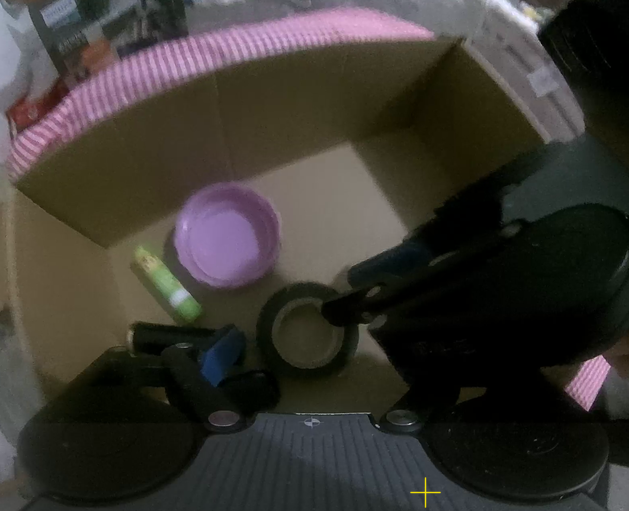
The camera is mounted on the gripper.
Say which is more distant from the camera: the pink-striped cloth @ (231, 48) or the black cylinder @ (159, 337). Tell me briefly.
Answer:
the pink-striped cloth
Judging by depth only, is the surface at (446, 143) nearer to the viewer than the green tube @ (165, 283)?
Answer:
no
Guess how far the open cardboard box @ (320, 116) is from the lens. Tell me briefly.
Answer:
Approximately 192 mm.
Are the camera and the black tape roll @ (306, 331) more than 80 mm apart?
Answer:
yes
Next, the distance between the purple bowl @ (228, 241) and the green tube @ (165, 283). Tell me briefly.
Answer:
Roughly 49 mm in a straight line.
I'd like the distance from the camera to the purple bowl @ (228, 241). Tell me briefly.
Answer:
Depth: 188 mm.
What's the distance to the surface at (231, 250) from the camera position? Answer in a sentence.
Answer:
It's roughly 185 mm from the lens.
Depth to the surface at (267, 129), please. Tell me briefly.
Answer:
178 mm or so.
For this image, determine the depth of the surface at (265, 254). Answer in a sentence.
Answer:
The surface at (265, 254) sits about 181 mm away.
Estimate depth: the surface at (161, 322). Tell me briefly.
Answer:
About 173 mm.
